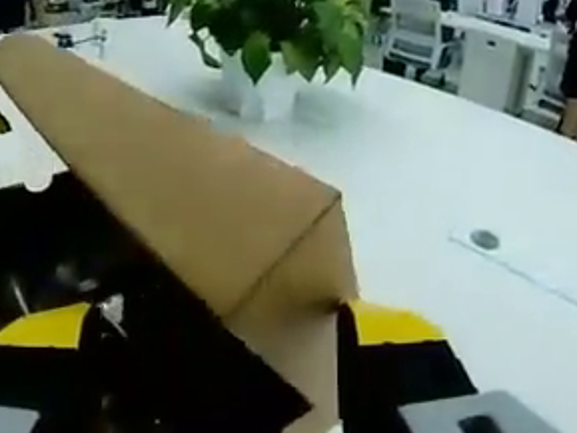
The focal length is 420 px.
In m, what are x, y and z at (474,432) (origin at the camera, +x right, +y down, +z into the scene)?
(0.033, 0.039, 0.061)

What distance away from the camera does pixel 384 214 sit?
51.9 centimetres

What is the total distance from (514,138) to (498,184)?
254 millimetres

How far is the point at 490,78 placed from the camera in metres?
2.736

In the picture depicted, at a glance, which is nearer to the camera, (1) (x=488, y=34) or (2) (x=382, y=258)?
(2) (x=382, y=258)

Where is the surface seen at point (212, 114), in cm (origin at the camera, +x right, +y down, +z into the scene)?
(-13.5, -18.2, 72.7)

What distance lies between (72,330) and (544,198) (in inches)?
26.74

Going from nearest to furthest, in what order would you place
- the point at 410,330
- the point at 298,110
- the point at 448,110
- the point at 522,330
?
1. the point at 410,330
2. the point at 522,330
3. the point at 298,110
4. the point at 448,110

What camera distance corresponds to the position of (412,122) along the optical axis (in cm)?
80.6

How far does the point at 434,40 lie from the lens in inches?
115.31

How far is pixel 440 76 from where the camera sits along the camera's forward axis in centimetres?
314.6

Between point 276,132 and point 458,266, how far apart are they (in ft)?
1.258

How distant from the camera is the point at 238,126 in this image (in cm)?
69.5

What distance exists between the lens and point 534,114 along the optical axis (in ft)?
8.822

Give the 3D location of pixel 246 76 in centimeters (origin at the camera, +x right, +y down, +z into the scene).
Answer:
(-6.9, -23.7, 68.5)

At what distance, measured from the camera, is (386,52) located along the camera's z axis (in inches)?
127.70

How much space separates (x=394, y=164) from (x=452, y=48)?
115.57 inches

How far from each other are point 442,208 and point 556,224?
0.190 m

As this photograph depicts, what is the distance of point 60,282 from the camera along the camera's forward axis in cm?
30.6

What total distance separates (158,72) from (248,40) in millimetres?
435

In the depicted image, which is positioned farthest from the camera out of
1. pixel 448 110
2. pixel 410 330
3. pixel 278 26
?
pixel 448 110

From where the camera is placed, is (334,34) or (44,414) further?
(334,34)

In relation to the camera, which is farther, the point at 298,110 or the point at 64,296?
the point at 298,110
